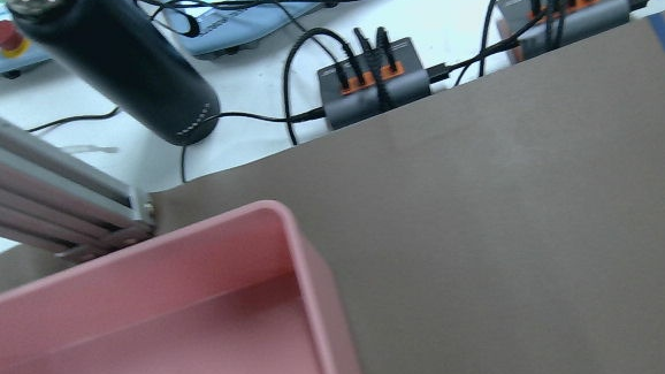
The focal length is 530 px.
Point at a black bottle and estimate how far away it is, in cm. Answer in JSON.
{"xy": [67, 2], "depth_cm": 35.2}
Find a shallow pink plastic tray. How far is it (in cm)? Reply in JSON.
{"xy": [213, 319], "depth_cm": 35.6}
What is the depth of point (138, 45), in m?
0.403
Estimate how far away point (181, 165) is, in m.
0.519
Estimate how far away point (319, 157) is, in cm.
37.5
